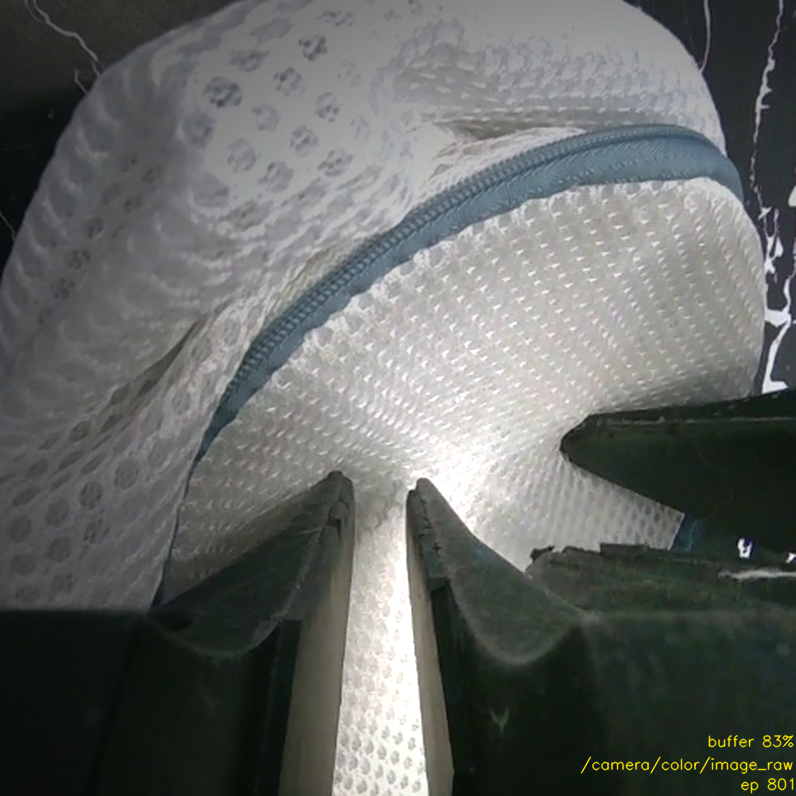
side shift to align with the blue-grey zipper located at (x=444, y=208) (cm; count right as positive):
1.0
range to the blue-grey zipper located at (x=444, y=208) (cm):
10.0
